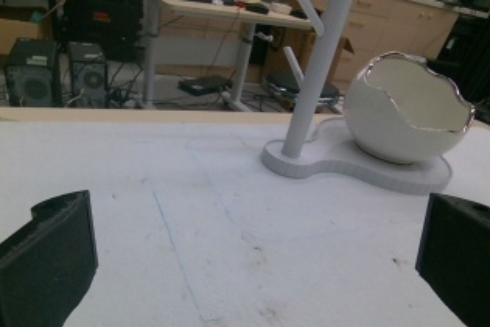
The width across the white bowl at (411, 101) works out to 0.125 m.
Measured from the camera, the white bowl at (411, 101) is 0.422 m away.
